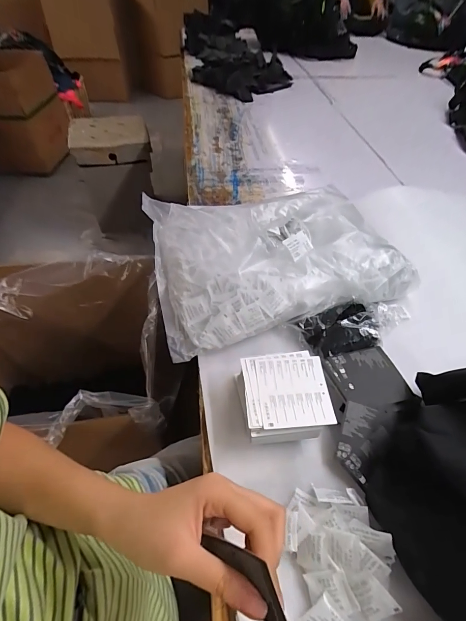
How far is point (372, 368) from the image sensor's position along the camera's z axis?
48.2 cm

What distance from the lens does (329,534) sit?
0.327 m

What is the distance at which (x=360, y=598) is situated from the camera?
0.295 meters

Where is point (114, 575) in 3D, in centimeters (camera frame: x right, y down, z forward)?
(-10.8, 24.3, 29.0)

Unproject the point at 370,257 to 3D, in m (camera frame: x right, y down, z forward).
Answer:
(0.257, -0.097, 0.622)

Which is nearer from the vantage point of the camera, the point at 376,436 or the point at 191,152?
the point at 376,436

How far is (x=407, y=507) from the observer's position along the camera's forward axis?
313 mm

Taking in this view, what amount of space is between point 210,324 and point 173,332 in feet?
0.202

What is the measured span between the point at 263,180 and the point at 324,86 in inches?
59.96

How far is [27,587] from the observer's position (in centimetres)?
24.2

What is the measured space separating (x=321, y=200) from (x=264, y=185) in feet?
0.792

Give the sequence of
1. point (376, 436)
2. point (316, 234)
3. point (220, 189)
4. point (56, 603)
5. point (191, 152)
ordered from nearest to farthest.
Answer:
point (56, 603)
point (376, 436)
point (316, 234)
point (220, 189)
point (191, 152)

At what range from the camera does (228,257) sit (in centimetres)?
57.9

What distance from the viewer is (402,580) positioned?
331mm

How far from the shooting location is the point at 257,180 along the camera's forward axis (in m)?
0.963

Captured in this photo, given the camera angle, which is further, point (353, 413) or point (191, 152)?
point (191, 152)

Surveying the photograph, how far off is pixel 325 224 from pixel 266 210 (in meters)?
0.129

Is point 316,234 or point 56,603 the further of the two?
point 316,234

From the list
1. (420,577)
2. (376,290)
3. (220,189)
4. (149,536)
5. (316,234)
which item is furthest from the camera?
(220,189)

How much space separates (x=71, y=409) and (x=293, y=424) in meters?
0.458

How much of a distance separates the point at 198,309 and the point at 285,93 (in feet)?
5.352

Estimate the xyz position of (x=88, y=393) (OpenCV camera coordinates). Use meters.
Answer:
(-0.273, 0.158, 0.633)

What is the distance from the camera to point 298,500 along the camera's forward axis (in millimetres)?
375
